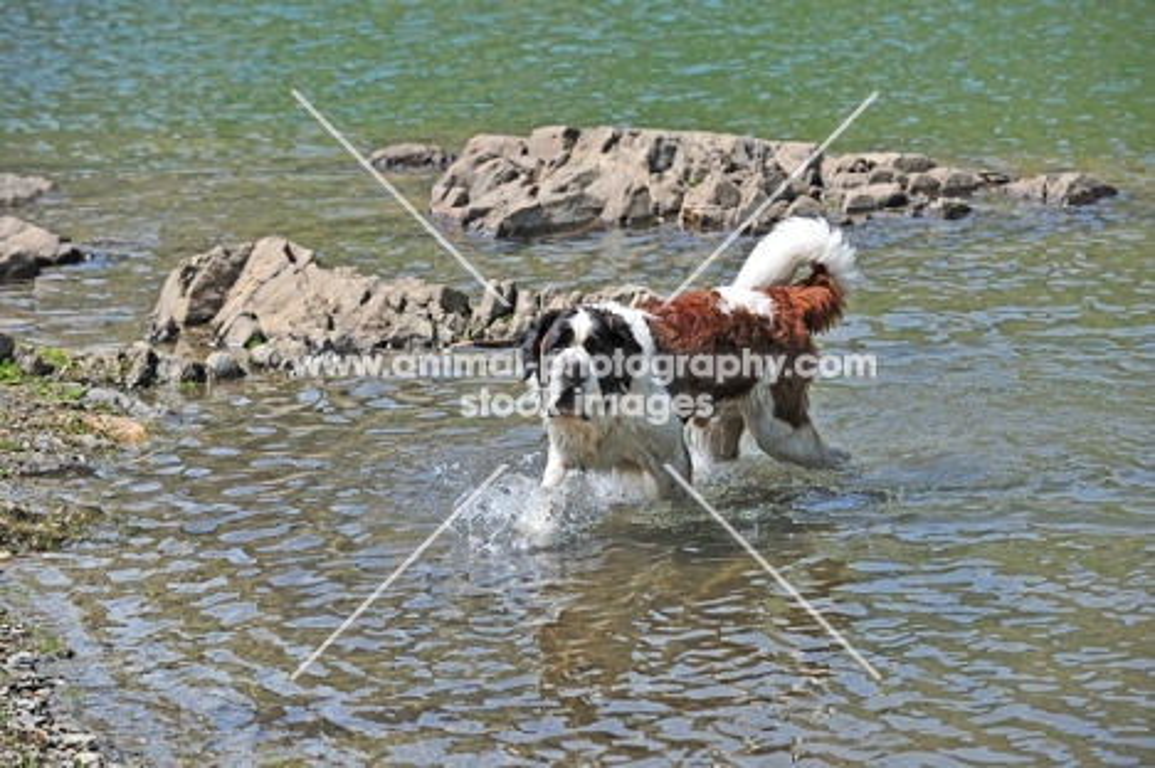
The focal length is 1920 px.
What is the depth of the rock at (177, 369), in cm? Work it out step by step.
Edge pixels: (154, 368), (204, 368)
Actual size ≈ 33.9 cm
Size in pixels = 204 - 154 = 50 px
Distance = focal length × actual size / size in pixels = 1920 × 33.9 / 50 = 1301.8 cm
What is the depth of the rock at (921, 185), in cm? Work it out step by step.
Edge pixels: (907, 184), (940, 184)
Actual size ≈ 32.0 cm
Size in pixels = 940 - 907 = 33 px
Distance = focal length × actual size / size in pixels = 1920 × 32.0 / 33 = 1861.8 cm
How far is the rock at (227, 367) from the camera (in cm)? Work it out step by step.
Edge pixels: (204, 370), (246, 370)
Actual size ≈ 28.4 cm
Size in pixels = 246 - 204 = 42 px
Distance = focal length × actual size / size in pixels = 1920 × 28.4 / 42 = 1298.3 cm
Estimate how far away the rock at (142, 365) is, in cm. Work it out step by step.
Edge pixels: (140, 341), (140, 387)
Actual size ≈ 31.2 cm
Size in pixels = 387 - 341 = 46 px
Distance = focal length × actual size / size in pixels = 1920 × 31.2 / 46 = 1302.3 cm
